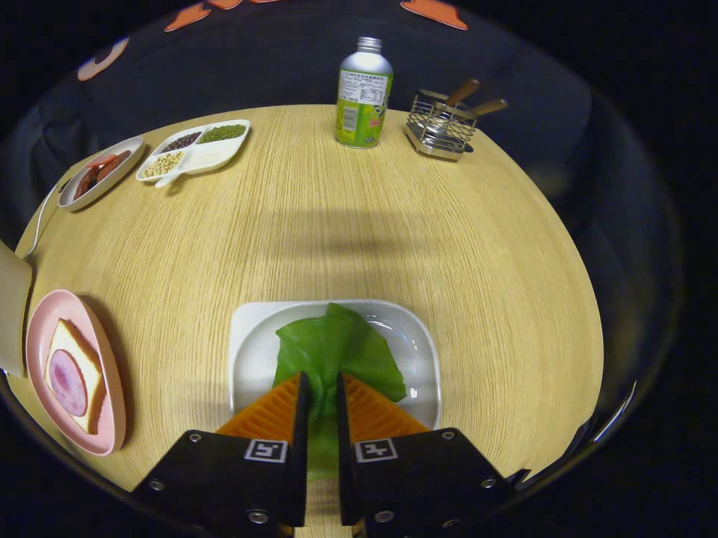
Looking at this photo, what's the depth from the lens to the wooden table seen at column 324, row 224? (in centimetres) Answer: It's roughly 21.1 centimetres from the lens.
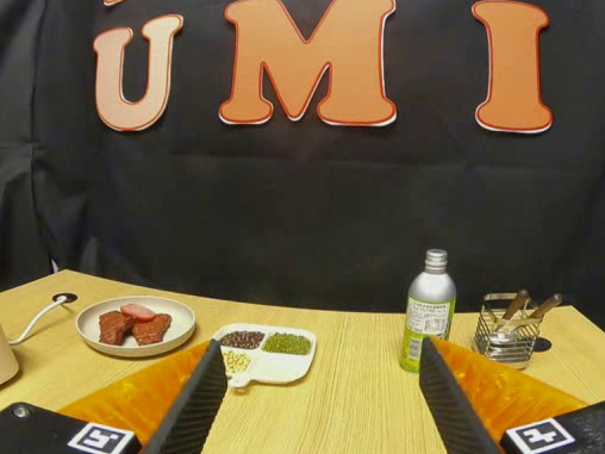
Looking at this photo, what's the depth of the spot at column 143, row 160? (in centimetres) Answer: It's roughly 89.6 centimetres from the lens.
